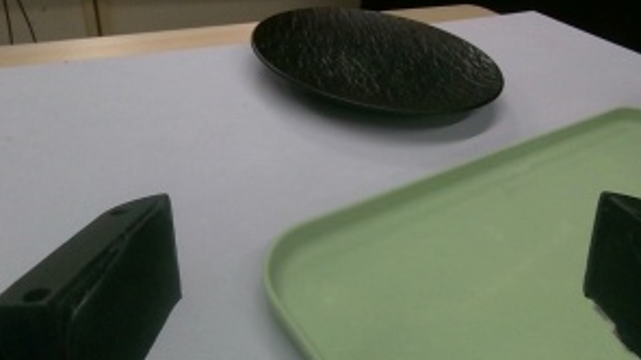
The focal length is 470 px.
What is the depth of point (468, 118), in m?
0.364
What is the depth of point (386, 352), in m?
0.181
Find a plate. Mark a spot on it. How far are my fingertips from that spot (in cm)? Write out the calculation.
Where the fingertips would meet: pixel (378, 211), depth ≈ 11.2 cm
Plate: pixel (375, 59), depth ≈ 41.1 cm
Forward = object depth - fingertip depth = 41.1 - 11.2 = 29.9 cm
Right of the fingertips ≈ 2.6 cm
Down from the fingertips ≈ -11.5 cm
Total distance = sqrt(forward^2 + right^2 + down^2) = sqrt(29.9^2 + 2.6^2 + (-11.5)^2) = 32.1 cm
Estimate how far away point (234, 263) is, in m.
0.210
